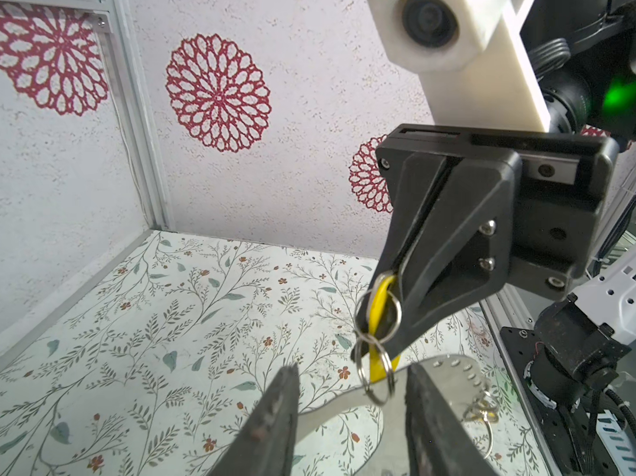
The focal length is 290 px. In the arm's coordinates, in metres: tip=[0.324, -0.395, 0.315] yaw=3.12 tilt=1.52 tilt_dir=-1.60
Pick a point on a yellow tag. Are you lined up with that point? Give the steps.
Yellow tag: at (379, 300)
Where the gripper would land if lowered vertically: below the picture
Offset right in the picture ≈ 0.012 m
Offset up in the picture ≈ 0.022 m
Picture right, in the arm's axes = (cos(yaw), sin(yaw)) = (cos(3.12), sin(3.12)) = (-1.000, 0.022)
Picture up, in the arm's axes = (-sin(yaw), cos(yaw)) = (-0.022, -1.000)
Move = offset right * picture right + offset up * picture up = 0.012 * (-1.000, 0.022) + 0.022 * (-0.022, -1.000) = (-0.012, -0.022) m
Goal = tip + move = (0.324, -0.395) + (-0.012, -0.022) = (0.312, -0.417) m
Distance to move = sqrt((-0.012)^2 + (-0.022)^2) = 0.025 m
Lined up (within 0.02 m)? 0.025 >= 0.02, so no
